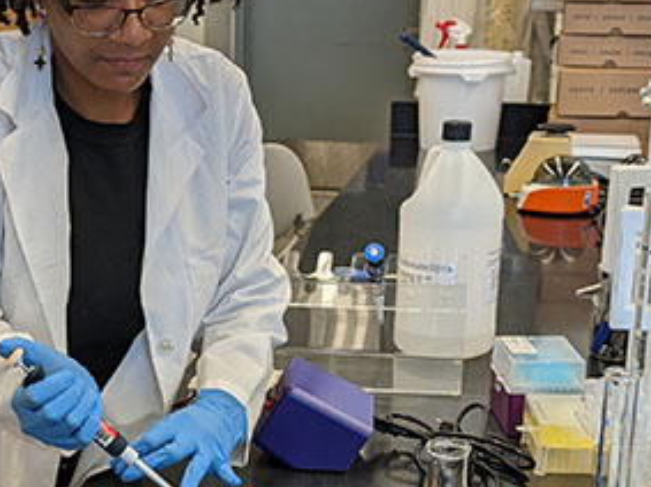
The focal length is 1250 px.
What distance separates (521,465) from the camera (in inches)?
62.0

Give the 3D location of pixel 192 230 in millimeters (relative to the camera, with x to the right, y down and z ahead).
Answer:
(-185, -17, 1719)

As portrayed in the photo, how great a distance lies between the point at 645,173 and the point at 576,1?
1.63m

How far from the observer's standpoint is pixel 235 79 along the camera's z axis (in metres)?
1.81

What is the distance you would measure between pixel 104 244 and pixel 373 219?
4.75 ft

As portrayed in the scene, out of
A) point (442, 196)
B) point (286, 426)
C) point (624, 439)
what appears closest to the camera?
point (624, 439)

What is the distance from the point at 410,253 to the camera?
191cm

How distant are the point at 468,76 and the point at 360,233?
0.95 metres

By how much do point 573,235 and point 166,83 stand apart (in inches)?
57.4

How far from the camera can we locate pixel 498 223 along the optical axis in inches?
75.2

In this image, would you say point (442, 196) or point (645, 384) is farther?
point (442, 196)

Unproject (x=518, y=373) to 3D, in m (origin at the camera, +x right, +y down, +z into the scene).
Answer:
(0.26, 0.18, 1.72)

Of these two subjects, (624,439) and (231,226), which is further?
(231,226)

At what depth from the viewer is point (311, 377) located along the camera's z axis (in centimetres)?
161

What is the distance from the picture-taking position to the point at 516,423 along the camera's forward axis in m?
1.69

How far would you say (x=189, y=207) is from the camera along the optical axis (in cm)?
172

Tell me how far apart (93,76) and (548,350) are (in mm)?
738

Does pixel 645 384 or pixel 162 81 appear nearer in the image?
pixel 645 384

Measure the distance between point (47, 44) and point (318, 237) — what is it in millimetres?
1281

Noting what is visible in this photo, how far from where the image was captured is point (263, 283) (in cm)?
179

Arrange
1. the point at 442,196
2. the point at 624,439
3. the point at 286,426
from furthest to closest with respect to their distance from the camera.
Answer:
1. the point at 442,196
2. the point at 286,426
3. the point at 624,439

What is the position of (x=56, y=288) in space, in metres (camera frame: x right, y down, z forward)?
(-0.36, 0.06, 1.63)

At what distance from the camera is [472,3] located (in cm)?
618
